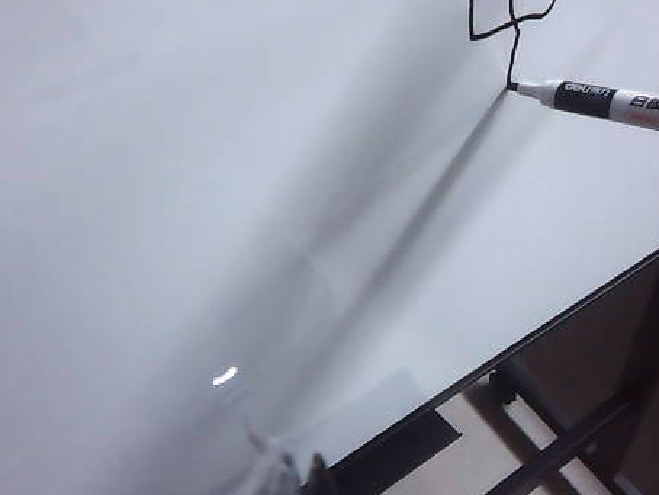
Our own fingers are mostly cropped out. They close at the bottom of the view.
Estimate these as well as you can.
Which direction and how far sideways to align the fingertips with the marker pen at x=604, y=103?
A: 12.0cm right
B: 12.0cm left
A: 12.0cm right
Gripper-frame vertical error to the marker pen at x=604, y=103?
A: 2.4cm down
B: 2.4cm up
A: 2.4cm down
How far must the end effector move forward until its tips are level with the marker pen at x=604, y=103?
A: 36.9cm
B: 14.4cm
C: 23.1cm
C: 23.1cm
